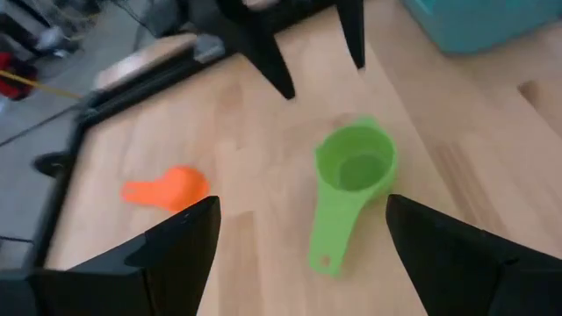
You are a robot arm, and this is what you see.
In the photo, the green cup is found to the right of the gripper.
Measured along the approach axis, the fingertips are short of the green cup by 15 centimeters.
